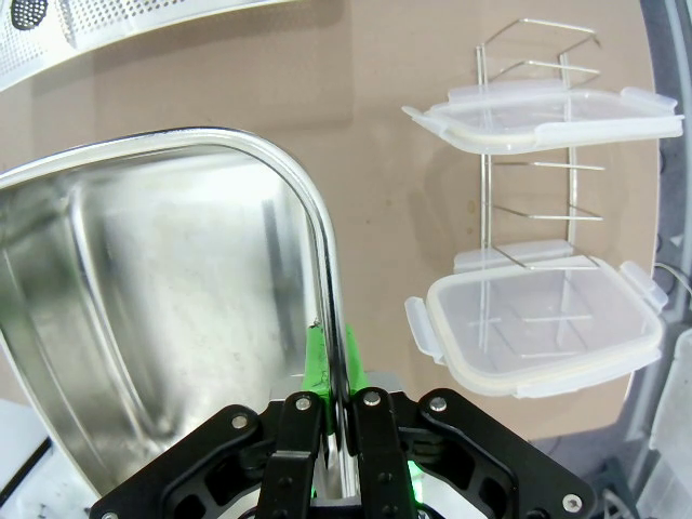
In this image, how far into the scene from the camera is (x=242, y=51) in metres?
0.338

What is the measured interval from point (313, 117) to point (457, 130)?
17.5 cm

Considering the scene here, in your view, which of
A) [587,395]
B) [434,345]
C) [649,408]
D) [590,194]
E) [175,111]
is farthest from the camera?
[649,408]

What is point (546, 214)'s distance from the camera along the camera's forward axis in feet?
1.145

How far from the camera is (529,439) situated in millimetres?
423

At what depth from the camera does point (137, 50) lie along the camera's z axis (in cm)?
34.4

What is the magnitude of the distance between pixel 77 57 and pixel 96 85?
6.0 centimetres

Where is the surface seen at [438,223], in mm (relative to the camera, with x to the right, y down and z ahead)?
(87, -42, 364)

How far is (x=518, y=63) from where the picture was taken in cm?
31.3

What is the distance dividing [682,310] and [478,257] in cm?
153.4

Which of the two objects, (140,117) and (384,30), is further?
(140,117)

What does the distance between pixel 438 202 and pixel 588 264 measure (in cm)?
16.9

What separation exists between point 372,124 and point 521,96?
5.64 inches

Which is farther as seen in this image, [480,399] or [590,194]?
[480,399]

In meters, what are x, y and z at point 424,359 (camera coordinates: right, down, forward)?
(0.083, 0.097, 0.405)

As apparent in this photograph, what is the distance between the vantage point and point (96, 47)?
323 millimetres

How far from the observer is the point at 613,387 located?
15.40 inches

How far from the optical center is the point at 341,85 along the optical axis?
33.9 centimetres

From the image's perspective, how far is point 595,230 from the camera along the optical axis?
34.6 cm

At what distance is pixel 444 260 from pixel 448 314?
8.4 cm

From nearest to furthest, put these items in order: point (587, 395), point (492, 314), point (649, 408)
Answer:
point (492, 314), point (587, 395), point (649, 408)

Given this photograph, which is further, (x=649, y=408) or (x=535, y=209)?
(x=649, y=408)

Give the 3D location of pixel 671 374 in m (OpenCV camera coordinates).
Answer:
(1.360, 0.445, 1.194)
